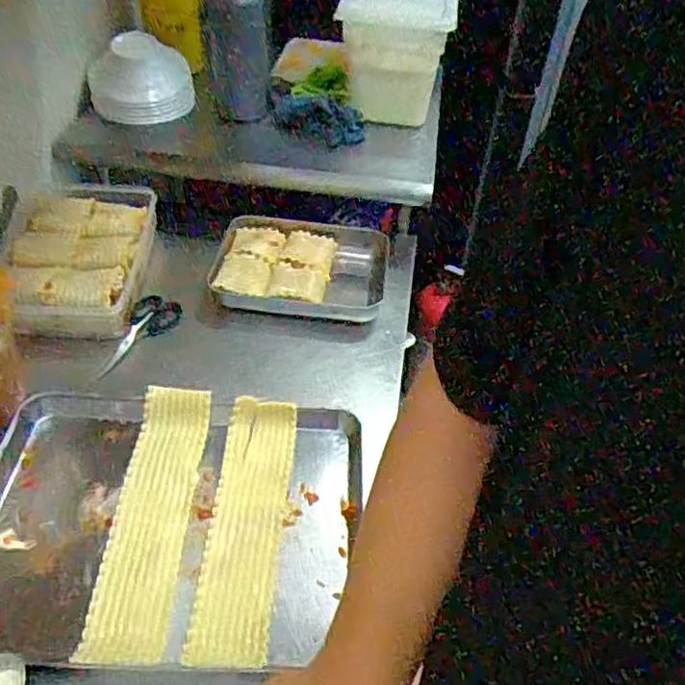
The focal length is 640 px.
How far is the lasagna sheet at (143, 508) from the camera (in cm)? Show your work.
Endpoints: (192, 389), (113, 664)
Physical size ≈ 30.1 cm
Apparent size = √((192 − 113)² + (664 − 389)²) = 286 px
Distance from the camera = focal length × physical size / apparent size = 640 × 30.1 / 286 = 67.4 cm
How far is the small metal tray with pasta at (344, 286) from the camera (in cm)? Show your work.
Endpoints: (215, 258), (385, 279)
Physical size ≈ 26.0 cm
Apparent size = √((385 − 215)² + (279 − 258)²) = 171 px
Distance from the camera = focal length × physical size / apparent size = 640 × 26.0 / 171 = 97.3 cm
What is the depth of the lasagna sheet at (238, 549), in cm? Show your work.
Endpoints: (267, 401), (221, 667)
Physical size ≈ 28.7 cm
Apparent size = √((267 − 221)² + (667 − 401)²) = 270 px
Distance from the camera = focal length × physical size / apparent size = 640 × 28.7 / 270 = 68.0 cm
